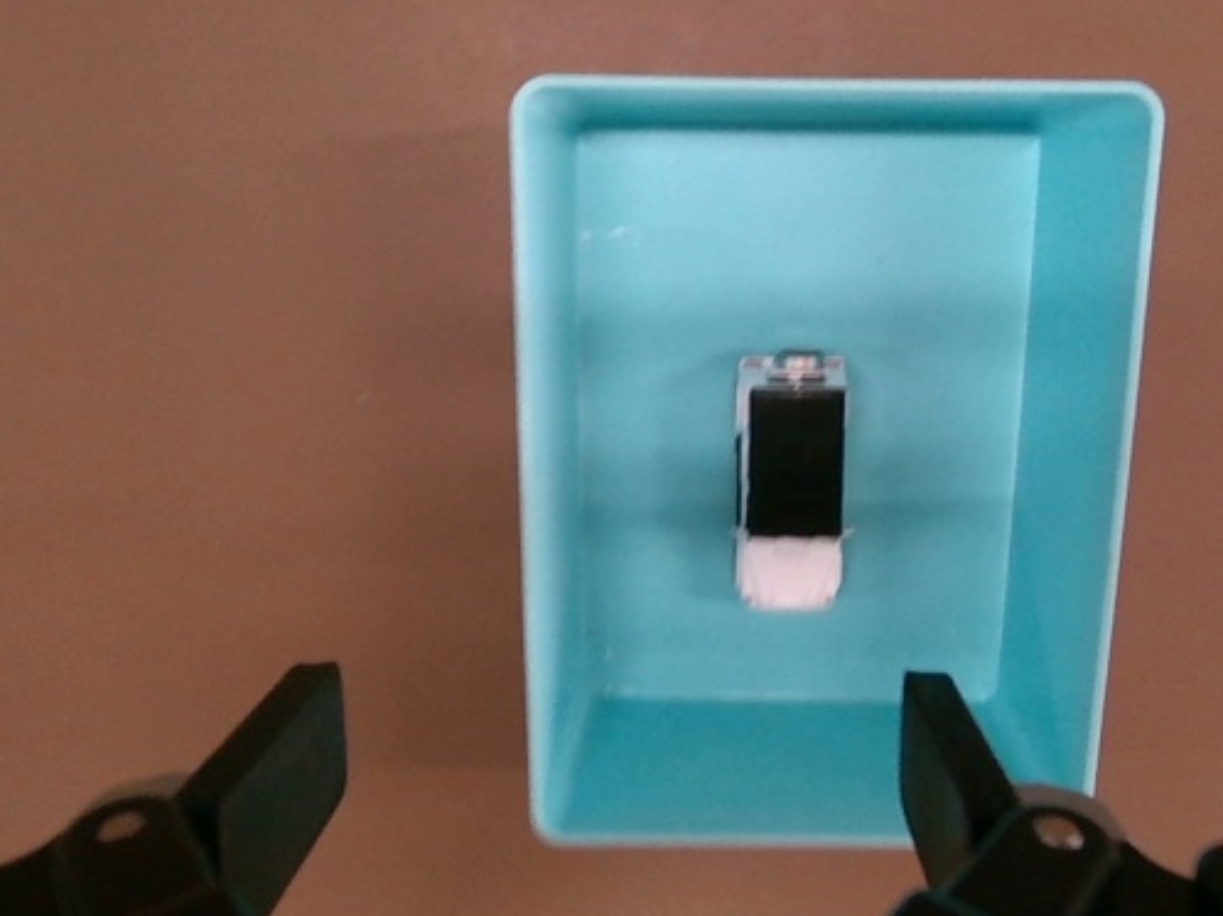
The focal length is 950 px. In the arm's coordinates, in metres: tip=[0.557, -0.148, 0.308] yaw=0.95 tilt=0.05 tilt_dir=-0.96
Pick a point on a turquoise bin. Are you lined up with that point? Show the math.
Turquoise bin: at (946, 234)
Going straight down, the gripper lands at: (674, 371)
Offset right in the image ≈ 0.130 m
Offset up in the image ≈ 0.066 m
Image right, in the arm's axes = (cos(yaw), sin(yaw)) = (cos(0.95), sin(0.95)) = (0.582, 0.813)
Image up, in the arm's axes = (-sin(yaw), cos(yaw)) = (-0.813, 0.582)
Move = offset right * image right + offset up * image up = 0.130 * (0.582, 0.813) + 0.066 * (-0.813, 0.582) = (0.022, 0.144) m
New position = tip + move = (0.557, -0.148) + (0.022, 0.144) = (0.579, -0.004) m
Distance to move = sqrt(0.022^2 + 0.144^2) = 0.146 m
Lined up (within 0.02 m)? 0.146 >= 0.02, so no
